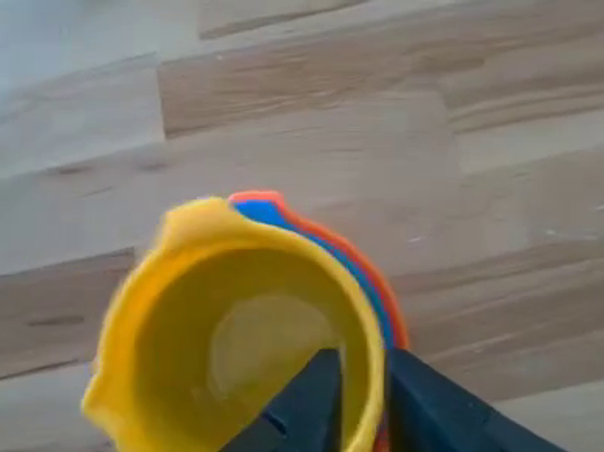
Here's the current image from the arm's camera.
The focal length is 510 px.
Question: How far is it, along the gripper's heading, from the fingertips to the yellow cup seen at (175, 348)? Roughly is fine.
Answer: 0.04 meters

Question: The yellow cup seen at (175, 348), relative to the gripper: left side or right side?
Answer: left

